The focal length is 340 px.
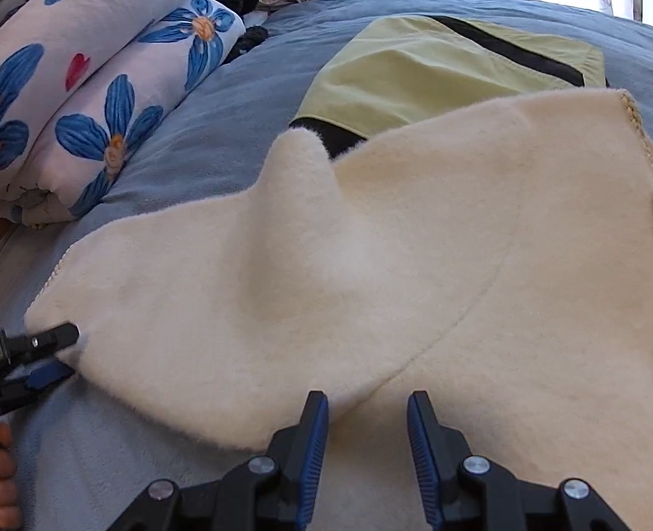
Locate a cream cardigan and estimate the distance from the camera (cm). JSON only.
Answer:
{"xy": [476, 275], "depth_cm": 14.5}

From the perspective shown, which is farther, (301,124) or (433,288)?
(301,124)

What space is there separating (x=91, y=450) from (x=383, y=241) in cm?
22.9

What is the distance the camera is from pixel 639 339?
102 mm

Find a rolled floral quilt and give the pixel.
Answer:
(61, 97)

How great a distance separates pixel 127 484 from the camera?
0.140m

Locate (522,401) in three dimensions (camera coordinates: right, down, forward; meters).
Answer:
(0.075, 0.051, 0.107)

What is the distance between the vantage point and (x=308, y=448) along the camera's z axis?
0.081 meters

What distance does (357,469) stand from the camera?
4.50 inches

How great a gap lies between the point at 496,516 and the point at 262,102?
1.463 feet

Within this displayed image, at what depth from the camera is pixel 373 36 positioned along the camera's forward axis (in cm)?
31.7

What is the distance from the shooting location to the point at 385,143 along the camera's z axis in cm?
21.0

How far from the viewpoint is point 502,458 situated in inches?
3.80

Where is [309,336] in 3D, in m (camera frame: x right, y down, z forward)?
(-0.007, 0.030, 0.139)

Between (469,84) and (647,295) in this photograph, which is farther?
(469,84)

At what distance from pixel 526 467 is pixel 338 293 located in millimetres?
107

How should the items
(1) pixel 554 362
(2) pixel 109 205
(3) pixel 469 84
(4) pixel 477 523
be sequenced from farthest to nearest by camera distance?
(2) pixel 109 205 > (3) pixel 469 84 > (1) pixel 554 362 > (4) pixel 477 523

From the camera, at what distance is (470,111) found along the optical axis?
202mm

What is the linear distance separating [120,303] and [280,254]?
0.506ft

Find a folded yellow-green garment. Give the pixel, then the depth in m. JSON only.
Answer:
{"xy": [449, 76], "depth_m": 0.229}
